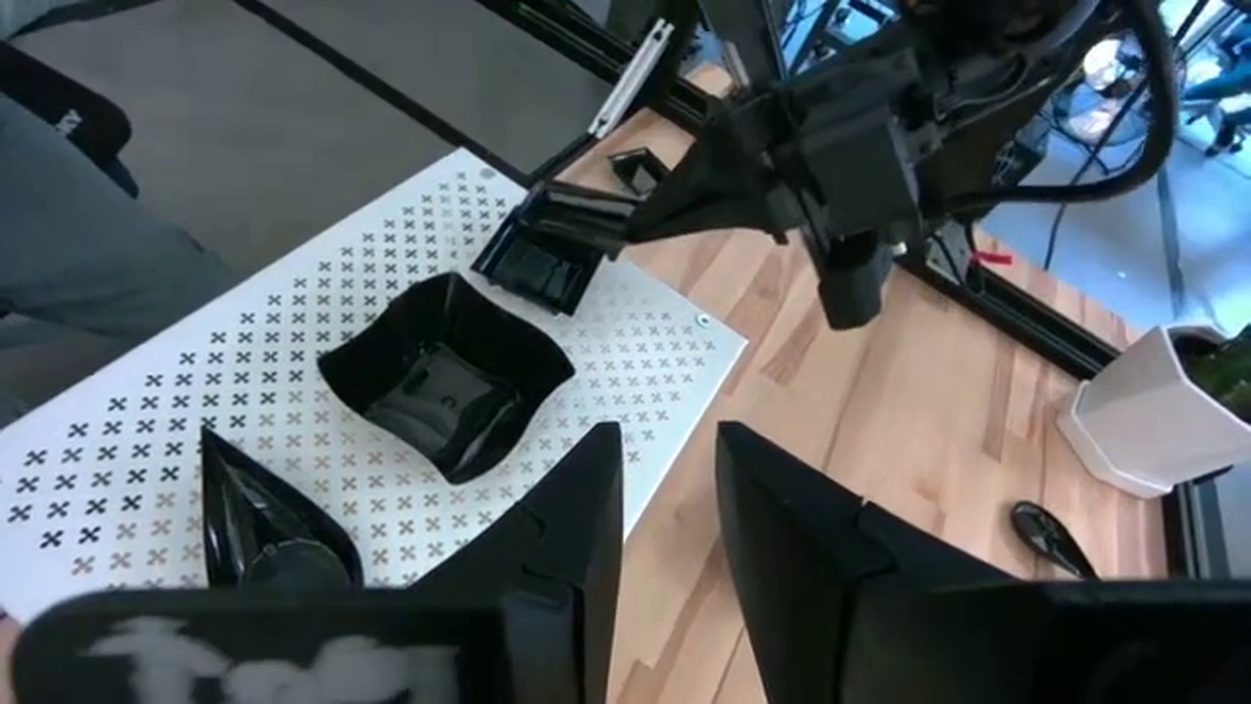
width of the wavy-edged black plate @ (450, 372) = 8.3 centimetres
